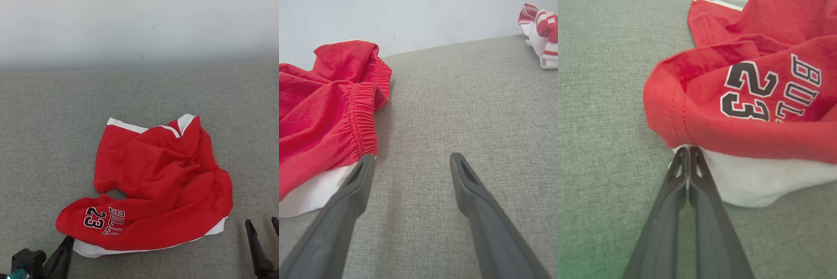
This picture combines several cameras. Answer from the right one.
What's the camera's distance to the spot at pixel (560, 228)? Answer in a sentence. It's 8.0cm away.
Tell me how far into the scene the spot at pixel (601, 180) sits, measured from the camera. Answer in a sentence. It's roughly 9.5cm from the lens.
Tell me the distance from the viewpoint to the spot at pixel (559, 66). Answer in a sentence. The camera is 13.2cm from the spot at pixel (559, 66).
Range to the spot at pixel (572, 11)? Tell me briefly. Approximately 18.8cm.
How far away does the spot at pixel (825, 31) sit from the point where this was shot? Answer in a sentence. Its depth is about 15.1cm.
Quick one: the spot at pixel (744, 112) or the spot at pixel (653, 42), which is farther out from the camera? Tell me briefly. Looks like the spot at pixel (653, 42).
How far off is the spot at pixel (744, 112) from the spot at pixel (560, 228)? Answer in a sentence. The distance is about 11.3cm.
dist the spot at pixel (601, 180) to the spot at pixel (559, 66)? Tell me briefly. About 9.9cm apart.
